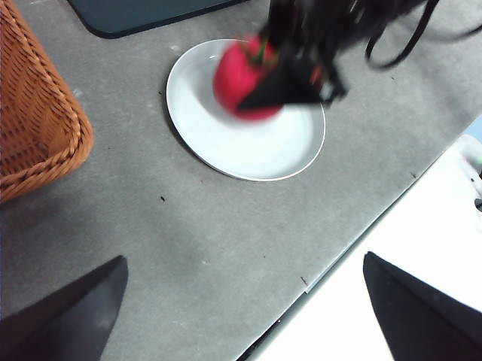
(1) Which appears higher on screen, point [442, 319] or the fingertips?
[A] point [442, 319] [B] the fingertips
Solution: B
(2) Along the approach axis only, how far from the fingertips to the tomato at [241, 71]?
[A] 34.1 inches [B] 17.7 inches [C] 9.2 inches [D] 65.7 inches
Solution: C
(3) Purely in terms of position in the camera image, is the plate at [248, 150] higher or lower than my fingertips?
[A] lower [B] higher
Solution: B
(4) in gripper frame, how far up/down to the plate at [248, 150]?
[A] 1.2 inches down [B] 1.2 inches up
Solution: A
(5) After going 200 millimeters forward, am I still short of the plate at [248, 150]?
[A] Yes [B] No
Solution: A
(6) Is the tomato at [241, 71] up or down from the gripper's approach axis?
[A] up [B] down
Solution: A
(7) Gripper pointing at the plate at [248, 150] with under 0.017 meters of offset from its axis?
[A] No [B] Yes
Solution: A
